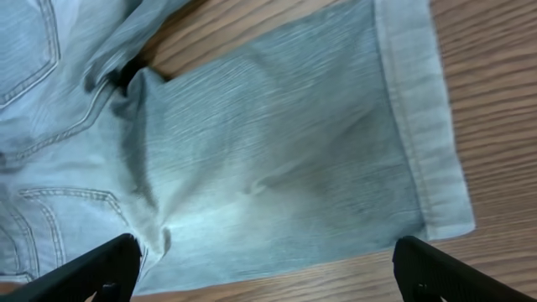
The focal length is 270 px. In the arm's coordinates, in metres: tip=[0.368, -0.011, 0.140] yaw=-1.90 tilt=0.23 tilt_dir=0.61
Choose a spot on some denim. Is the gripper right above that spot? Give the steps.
Denim: pixel (269, 163)
Going straight down, the gripper lands at: (299, 142)
Gap right in the image ≈ -0.025 m
Gap up in the image ≈ -0.021 m
Image right, in the arm's axes = (cos(yaw), sin(yaw)) = (cos(-1.90), sin(-1.90)) = (-0.323, -0.946)
Image up, in the arm's axes = (-sin(yaw), cos(yaw)) = (0.946, -0.323)
Move = gap right · image right + gap up · image up = -0.025 · (-0.323, -0.946) + (-0.021) · (0.946, -0.323) = (-0.012, 0.030) m
Goal = tip + move = (0.368, -0.011) + (-0.012, 0.030) = (0.356, 0.019) m
Distance to move = √((-0.012)² + 0.030²) = 0.032 m
Lined up (within 0.02 m)? 0.032 ≥ 0.02, so no
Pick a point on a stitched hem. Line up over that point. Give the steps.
Stitched hem: pixel (405, 28)
Going straight down, the gripper lands at: (299, 142)
Gap right in the image ≈ 0.073 m
Gap up in the image ≈ 0.089 m
Image right, in the arm's axes = (cos(yaw), sin(yaw)) = (cos(-1.90), sin(-1.90)) = (-0.323, -0.946)
Image up, in the arm's axes = (-sin(yaw), cos(yaw)) = (0.946, -0.323)
Move = gap right · image right + gap up · image up = 0.073 · (-0.323, -0.946) + 0.089 · (0.946, -0.323) = (0.061, -0.098) m
Goal = tip + move = (0.368, -0.011) + (0.061, -0.098) = (0.429, -0.109) m
Distance to move = √(0.061² + (-0.098)²) = 0.115 m
Lined up to begin with (within 0.02 m)? 0.115 ≥ 0.02, so no
